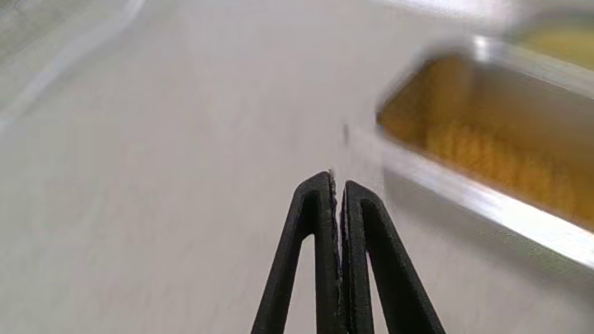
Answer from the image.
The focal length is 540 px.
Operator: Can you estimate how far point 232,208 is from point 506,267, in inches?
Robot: 8.6 in
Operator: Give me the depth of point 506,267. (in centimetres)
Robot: 37.0 cm
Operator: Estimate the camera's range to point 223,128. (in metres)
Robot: 0.533 m
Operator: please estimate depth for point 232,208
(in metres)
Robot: 0.451 m
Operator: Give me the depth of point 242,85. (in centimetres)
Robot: 58.0 cm
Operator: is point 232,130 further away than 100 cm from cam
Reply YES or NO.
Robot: NO
